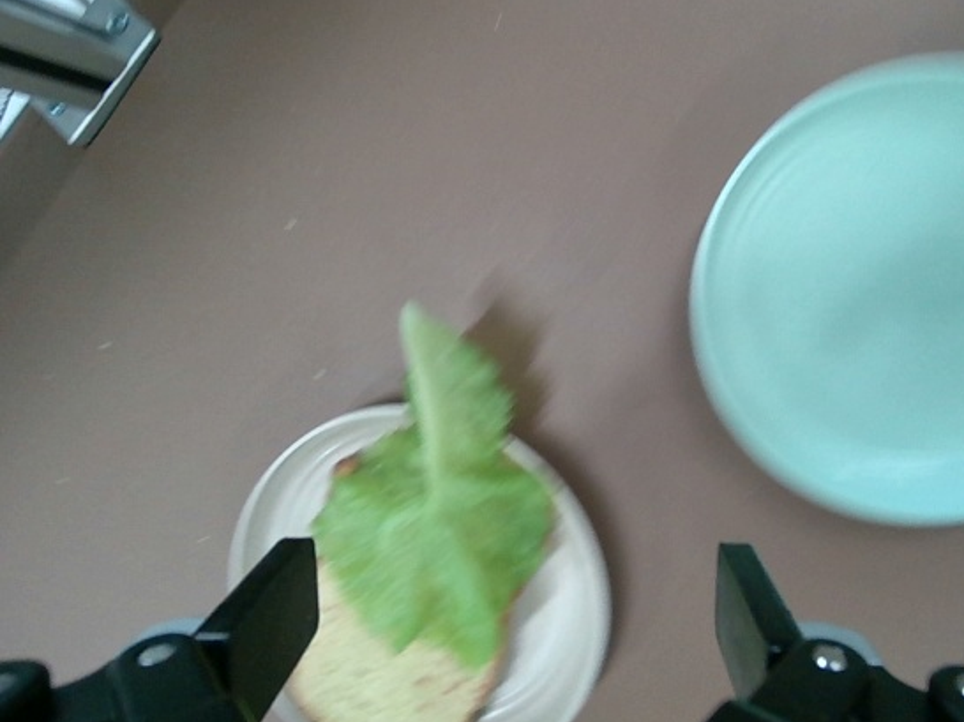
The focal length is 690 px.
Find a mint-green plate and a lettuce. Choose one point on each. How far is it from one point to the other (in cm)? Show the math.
Mint-green plate: pixel (911, 276), depth ~ 31.3 cm
Lettuce: pixel (433, 528), depth ~ 32.1 cm
Difference across the image ~ 25.1 cm
Depth difference = 32.1 - 31.3 = 0.8 cm
Total distance = sqrt(difference across the image**2 + depth difference**2) = sqrt(25.1**2 + 0.8**2) = 25.1 cm
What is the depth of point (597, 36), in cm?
33.6
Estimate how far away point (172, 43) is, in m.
0.38
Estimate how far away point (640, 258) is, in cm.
34.0
